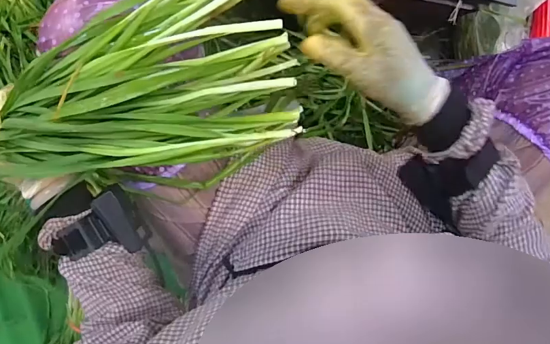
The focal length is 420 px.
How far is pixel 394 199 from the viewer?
0.466 metres

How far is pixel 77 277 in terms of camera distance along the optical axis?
15.11 inches

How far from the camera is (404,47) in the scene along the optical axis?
350mm

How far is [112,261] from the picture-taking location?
1.287 feet

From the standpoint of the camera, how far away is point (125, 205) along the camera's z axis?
0.389 metres

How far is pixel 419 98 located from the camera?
0.346m

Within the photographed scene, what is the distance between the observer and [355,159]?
48.8 centimetres

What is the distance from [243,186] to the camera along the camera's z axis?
454mm

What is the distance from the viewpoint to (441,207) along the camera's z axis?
0.405 m

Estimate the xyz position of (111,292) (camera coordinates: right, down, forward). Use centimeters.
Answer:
(-15.8, 12.6, 38.7)
